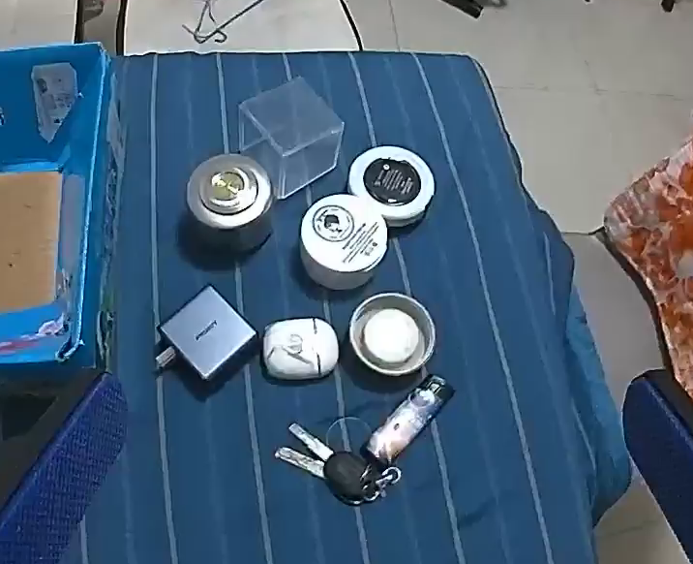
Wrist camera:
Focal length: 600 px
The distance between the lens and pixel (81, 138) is 45.6 cm.
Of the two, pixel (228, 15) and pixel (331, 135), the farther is pixel (228, 15).
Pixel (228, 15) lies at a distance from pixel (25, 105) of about 65.8 cm.
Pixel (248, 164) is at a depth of 47.1 cm.
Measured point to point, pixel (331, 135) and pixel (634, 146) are 137.7 cm apart.
